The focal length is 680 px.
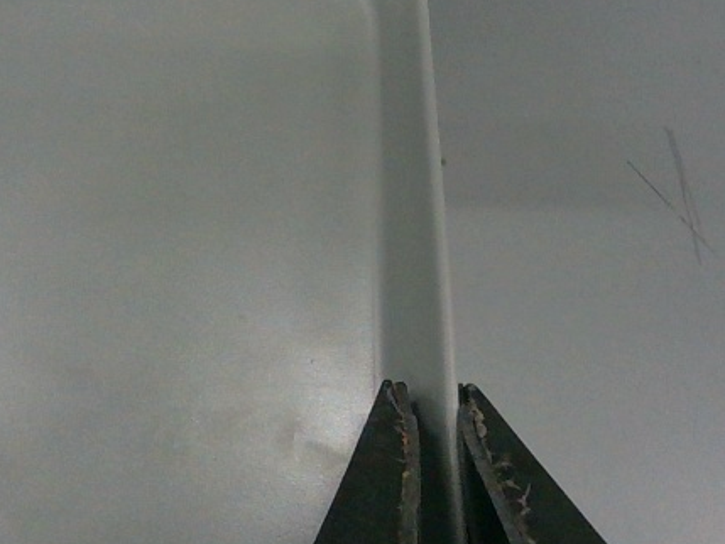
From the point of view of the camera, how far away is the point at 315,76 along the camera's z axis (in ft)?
0.460

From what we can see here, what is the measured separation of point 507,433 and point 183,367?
51 millimetres

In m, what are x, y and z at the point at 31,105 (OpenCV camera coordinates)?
(-0.064, -0.032, 0.130)

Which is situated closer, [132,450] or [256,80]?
[132,450]

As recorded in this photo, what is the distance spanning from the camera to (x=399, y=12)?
0.137 meters

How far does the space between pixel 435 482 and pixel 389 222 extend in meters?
0.050

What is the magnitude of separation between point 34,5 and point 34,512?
104 mm

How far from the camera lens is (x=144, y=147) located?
5.04 inches

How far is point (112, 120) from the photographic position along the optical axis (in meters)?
0.130

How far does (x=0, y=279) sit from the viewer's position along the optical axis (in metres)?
0.112

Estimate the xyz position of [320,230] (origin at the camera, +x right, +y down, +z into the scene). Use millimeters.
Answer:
(-8, -7, 121)

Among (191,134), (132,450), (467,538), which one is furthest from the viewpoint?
(191,134)

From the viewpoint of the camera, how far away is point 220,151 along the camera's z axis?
0.129 meters

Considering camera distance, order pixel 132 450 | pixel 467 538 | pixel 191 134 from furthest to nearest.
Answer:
1. pixel 191 134
2. pixel 132 450
3. pixel 467 538

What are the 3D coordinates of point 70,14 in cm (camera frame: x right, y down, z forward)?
(-6.2, -5.5, 14.2)

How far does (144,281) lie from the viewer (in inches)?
4.49

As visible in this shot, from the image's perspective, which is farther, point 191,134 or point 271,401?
point 191,134

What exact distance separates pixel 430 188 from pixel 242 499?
5.4cm

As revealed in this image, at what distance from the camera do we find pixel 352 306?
113mm

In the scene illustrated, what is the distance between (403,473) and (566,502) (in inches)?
0.82

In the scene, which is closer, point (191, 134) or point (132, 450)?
point (132, 450)

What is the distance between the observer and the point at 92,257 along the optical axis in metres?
0.115
